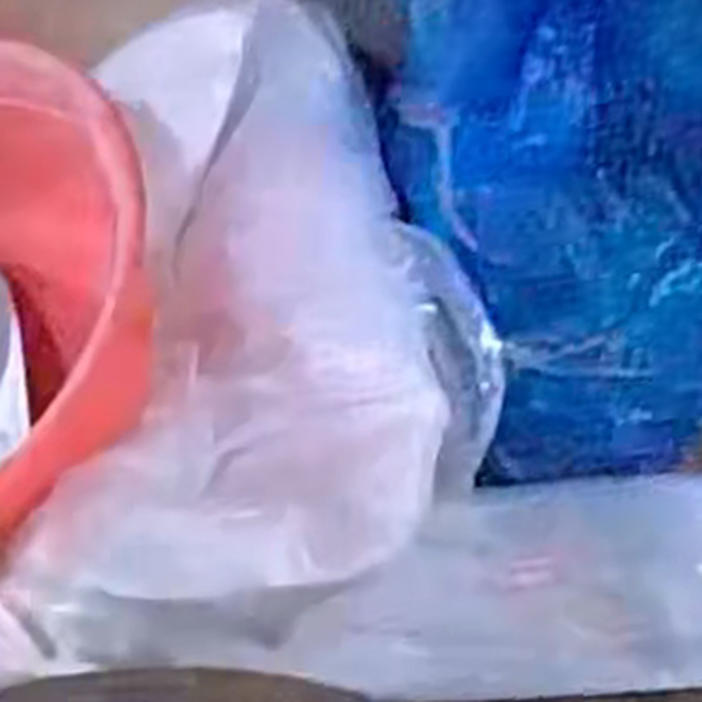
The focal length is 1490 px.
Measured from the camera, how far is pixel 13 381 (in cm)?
92.3

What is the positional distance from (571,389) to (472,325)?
83mm

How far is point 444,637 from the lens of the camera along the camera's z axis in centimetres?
91.3

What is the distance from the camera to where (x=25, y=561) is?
806 millimetres

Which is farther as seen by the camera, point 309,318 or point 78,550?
point 309,318

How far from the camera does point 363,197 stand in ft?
3.04

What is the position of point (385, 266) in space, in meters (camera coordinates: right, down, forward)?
(0.021, -0.051, 0.909)

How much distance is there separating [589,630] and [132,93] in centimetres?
44.7

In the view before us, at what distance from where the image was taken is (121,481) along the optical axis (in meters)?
0.84

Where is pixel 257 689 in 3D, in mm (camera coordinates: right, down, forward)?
(-46, 167, 728)

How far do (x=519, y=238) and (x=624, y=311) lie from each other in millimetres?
77

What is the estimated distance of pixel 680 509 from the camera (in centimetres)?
94.4

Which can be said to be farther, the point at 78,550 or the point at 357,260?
the point at 357,260

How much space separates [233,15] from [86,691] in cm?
45.1

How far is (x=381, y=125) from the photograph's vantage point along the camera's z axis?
935mm

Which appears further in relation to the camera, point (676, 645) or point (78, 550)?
point (676, 645)

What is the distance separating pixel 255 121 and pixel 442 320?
0.18 m

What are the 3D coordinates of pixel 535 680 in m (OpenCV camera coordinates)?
(0.113, 0.202, 0.905)

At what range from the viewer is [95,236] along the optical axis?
989mm

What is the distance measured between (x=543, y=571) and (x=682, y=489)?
0.353ft

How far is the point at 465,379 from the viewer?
35.52 inches
